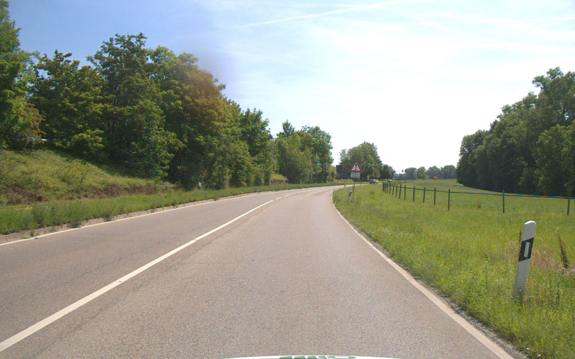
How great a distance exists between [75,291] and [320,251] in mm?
5170

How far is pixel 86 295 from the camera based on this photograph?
6.06 meters

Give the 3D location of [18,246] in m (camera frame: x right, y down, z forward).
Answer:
(-5.49, 1.35, 9.71)

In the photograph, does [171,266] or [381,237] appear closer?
[171,266]

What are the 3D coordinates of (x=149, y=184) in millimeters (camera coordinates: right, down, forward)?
(-9883, 525, 33505)

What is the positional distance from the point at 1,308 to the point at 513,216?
23.7 meters

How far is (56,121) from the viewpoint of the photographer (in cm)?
3160

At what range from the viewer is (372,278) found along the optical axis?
744 cm

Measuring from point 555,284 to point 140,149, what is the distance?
3169 cm

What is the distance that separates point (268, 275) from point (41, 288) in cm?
313

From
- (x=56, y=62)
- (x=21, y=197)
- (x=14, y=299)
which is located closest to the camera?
(x=14, y=299)

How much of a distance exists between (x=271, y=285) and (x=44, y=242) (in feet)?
20.6

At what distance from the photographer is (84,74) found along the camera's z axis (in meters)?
33.2

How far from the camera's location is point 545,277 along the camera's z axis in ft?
23.0

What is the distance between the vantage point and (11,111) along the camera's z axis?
2354cm

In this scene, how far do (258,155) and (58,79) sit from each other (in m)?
41.0

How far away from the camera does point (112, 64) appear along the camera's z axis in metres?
38.2

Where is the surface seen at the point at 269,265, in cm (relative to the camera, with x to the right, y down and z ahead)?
(-39, 144, 823)

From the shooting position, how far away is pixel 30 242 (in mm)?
10344

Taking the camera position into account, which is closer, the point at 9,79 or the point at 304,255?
the point at 304,255

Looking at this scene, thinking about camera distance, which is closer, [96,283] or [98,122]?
[96,283]

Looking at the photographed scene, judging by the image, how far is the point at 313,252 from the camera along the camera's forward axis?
9.83 metres

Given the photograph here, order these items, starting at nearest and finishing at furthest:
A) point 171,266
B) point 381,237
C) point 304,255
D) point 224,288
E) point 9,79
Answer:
point 224,288, point 171,266, point 304,255, point 381,237, point 9,79
